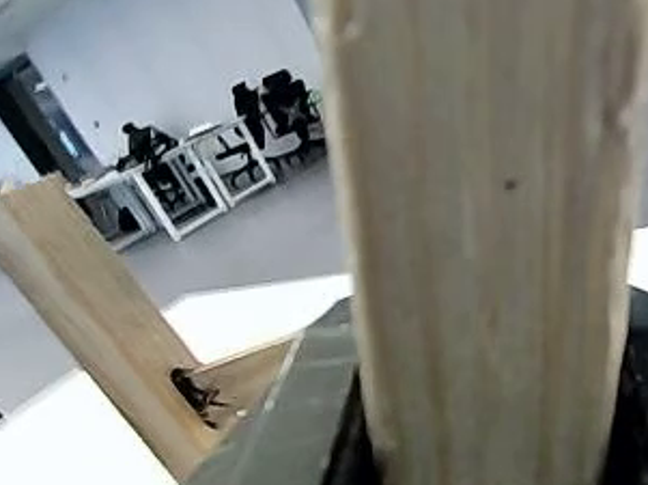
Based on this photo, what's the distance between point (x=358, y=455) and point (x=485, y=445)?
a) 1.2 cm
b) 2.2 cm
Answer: a)
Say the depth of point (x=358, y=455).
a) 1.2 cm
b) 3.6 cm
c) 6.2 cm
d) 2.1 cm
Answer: c)
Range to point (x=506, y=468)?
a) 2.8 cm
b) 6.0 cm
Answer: b)
